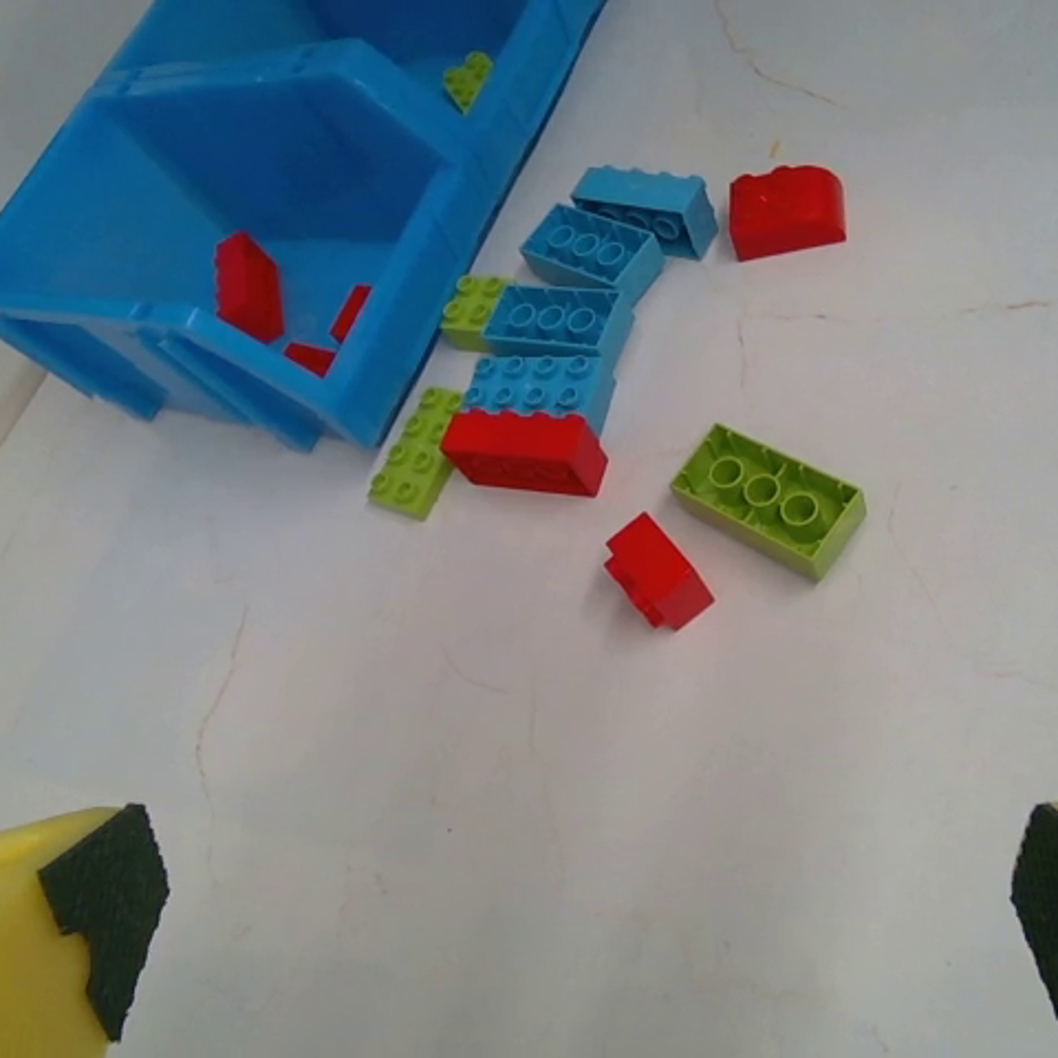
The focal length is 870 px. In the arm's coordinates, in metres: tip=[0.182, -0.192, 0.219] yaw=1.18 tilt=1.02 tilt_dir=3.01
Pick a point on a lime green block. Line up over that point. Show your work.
Lime green block: pixel (794, 512)
Spot straight below the gripper: (848, 958)
Gap right in the image ≈ 0.006 m (measured in the arm's xy plane; from this camera angle, the point appears left of the landing spot)
Gap up in the image ≈ 0.144 m
Image right, in the arm's axes = (cos(yaw), sin(yaw)) = (cos(1.18), sin(1.18)) = (0.381, 0.925)
Image up, in the arm's axes = (-sin(yaw), cos(yaw)) = (-0.925, 0.381)
Move = gap right × image right + gap up × image up = 0.006 × (0.381, 0.925) + 0.144 × (-0.925, 0.381) = (-0.131, 0.060) m
New position = tip + move = (0.182, -0.192) + (-0.131, 0.060) = (0.051, -0.132) m
Distance to move = √((-0.131)² + 0.060²) = 0.144 m
Lined up before the move (within 0.02 m)? 0.144 ≥ 0.02, so no
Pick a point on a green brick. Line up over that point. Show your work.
Green brick: pixel (474, 296)
Spot straight below the gripper: (848, 958)
Gap right in the image ≈ -0.126 m
Gap up in the image ≈ 0.292 m
Image right, in the arm's axes = (cos(yaw), sin(yaw)) = (cos(1.18), sin(1.18)) = (0.381, 0.925)
Image up, in the arm's axes = (-sin(yaw), cos(yaw)) = (-0.925, 0.381)
Move = gap right × image right + gap up × image up = -0.126 × (0.381, 0.925) + 0.292 × (-0.925, 0.381) = (-0.318, -0.005) m
New position = tip + move = (0.182, -0.192) + (-0.318, -0.005) = (-0.136, -0.197) m
Distance to move = √((-0.318)² + (-0.005)²) = 0.318 m
Lined up before the move (within 0.02 m)? 0.318 ≥ 0.02, so no
